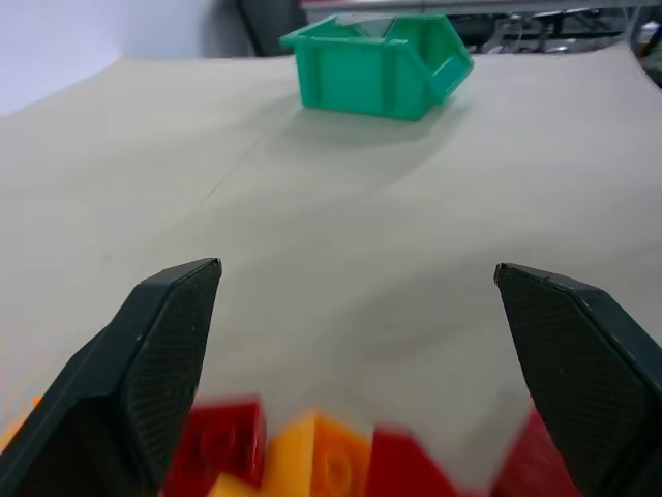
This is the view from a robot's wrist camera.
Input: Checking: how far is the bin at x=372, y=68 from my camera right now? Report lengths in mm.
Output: Approximately 416 millimeters
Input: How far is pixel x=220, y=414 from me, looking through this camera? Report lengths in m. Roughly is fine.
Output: Approximately 0.16 meters
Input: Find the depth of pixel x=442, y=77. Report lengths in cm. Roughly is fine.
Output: Approximately 41 centimeters
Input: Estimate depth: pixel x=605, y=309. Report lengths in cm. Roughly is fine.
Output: Approximately 7 centimeters
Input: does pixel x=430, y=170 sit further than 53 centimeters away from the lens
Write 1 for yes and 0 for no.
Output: 0
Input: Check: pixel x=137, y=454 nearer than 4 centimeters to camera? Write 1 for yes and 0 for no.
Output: 0
